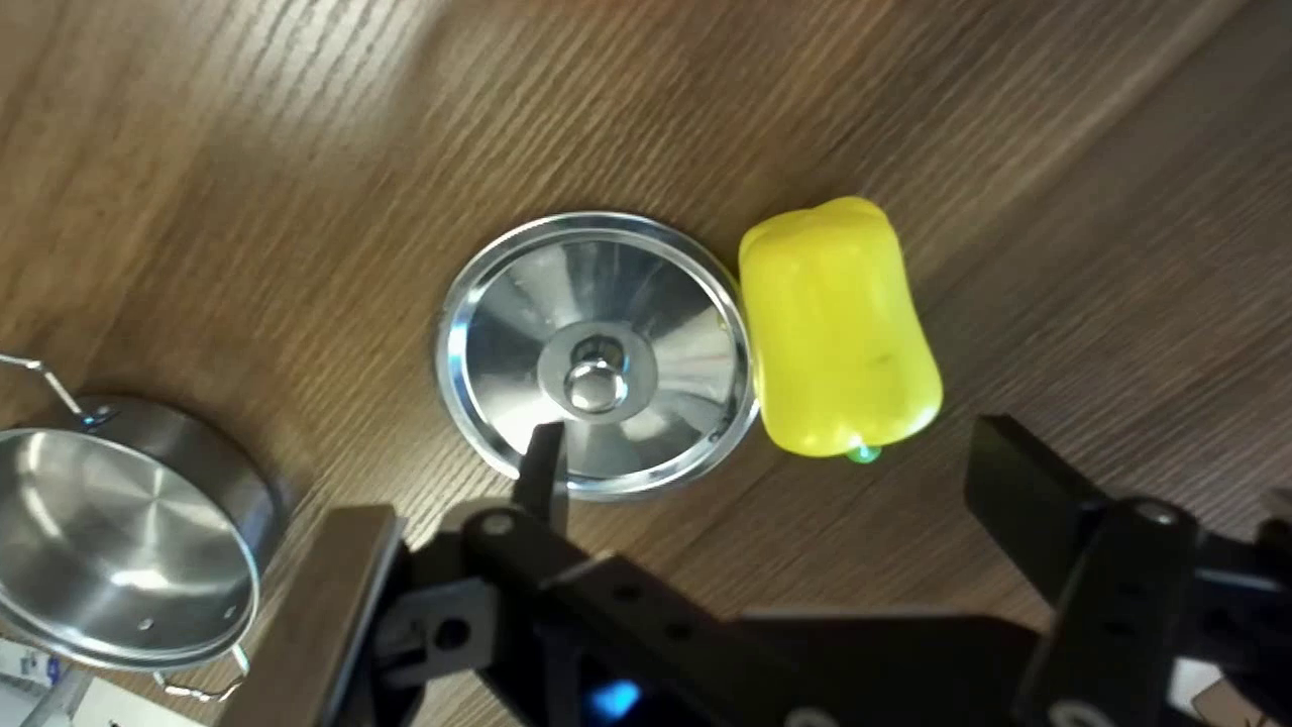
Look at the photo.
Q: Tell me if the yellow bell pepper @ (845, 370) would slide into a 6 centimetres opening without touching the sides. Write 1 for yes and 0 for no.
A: 1
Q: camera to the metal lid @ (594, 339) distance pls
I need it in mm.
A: 220 millimetres
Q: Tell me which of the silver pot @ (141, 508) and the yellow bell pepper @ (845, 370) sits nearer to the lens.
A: the yellow bell pepper
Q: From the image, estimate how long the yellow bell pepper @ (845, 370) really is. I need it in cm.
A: 6.5 centimetres
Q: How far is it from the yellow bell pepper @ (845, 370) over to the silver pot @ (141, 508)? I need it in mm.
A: 248 millimetres
